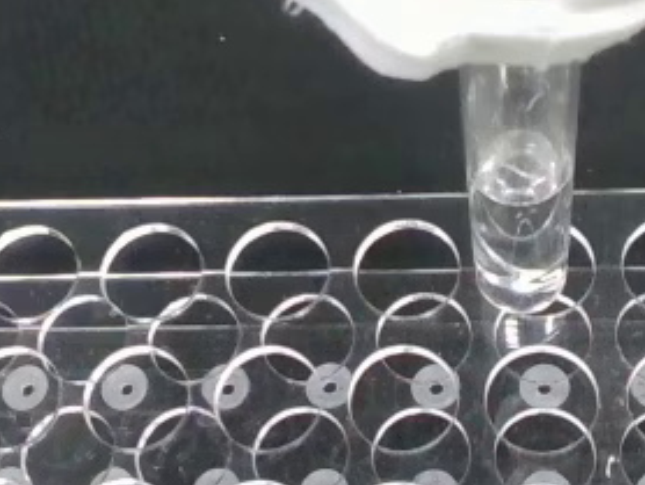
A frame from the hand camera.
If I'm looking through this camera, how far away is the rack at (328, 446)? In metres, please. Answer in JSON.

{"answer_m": 0.311}

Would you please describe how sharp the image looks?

Slightly soft and grainy.

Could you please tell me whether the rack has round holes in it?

Yes, it does.

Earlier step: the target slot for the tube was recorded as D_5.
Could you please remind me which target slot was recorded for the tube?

The recorded target slot for the tube was D_5.

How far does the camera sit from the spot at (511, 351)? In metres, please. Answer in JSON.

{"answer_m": 0.313}

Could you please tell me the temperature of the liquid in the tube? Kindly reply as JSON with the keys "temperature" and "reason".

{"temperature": null, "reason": "The temperature of the liquid cannot be told from a photo."}

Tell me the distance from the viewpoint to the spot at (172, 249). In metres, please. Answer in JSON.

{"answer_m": 0.320}

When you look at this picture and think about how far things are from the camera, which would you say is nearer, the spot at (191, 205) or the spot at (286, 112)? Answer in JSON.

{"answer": "spot at (191, 205)"}

